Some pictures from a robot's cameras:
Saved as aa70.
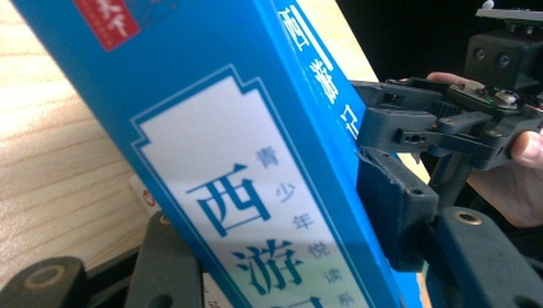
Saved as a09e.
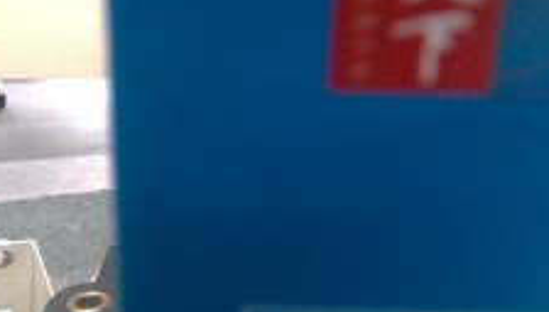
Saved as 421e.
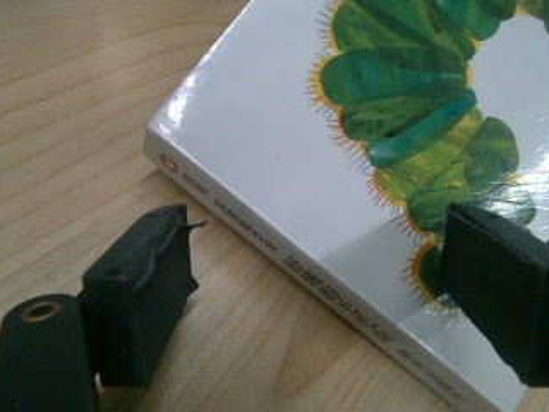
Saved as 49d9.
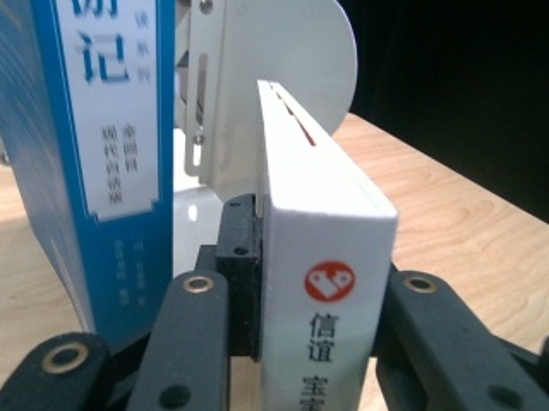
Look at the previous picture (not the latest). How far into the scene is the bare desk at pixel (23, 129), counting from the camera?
11.9 centimeters

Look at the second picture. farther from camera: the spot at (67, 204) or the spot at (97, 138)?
The spot at (97, 138)

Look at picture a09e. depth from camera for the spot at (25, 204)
140.6 centimeters

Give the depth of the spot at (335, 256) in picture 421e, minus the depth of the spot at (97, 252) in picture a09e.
-122.9 centimeters

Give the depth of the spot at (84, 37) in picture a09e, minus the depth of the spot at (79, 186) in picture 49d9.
126.1 centimeters

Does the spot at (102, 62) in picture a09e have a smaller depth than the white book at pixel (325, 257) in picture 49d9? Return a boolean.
False

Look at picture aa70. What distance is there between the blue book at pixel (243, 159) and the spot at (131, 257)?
4.0 centimeters

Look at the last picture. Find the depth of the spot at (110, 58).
7.7 centimeters

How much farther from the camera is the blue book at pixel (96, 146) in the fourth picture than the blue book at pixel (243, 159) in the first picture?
2.9 centimeters

